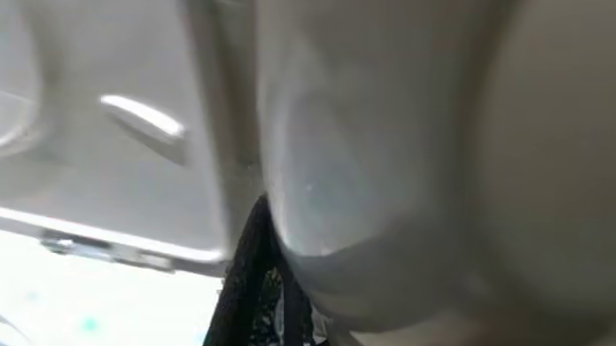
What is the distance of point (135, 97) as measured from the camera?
35.9 cm

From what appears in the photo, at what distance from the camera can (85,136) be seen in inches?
15.60

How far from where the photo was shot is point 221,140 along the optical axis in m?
0.39

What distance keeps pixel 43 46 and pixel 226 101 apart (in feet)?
0.30

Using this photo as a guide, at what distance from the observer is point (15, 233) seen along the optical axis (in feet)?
1.75

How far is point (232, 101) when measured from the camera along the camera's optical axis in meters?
0.38

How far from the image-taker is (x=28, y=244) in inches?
20.84

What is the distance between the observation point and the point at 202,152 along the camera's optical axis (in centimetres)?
38.7

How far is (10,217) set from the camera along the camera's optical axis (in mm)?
508

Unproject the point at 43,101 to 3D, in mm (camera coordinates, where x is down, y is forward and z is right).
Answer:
(-36, 375, -135)

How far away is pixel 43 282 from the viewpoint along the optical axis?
51.9 cm

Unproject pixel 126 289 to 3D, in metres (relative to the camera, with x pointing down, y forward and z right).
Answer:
(0.084, 0.519, -0.131)

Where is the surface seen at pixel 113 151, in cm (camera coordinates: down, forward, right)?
(-1.1, 40.5, -10.8)
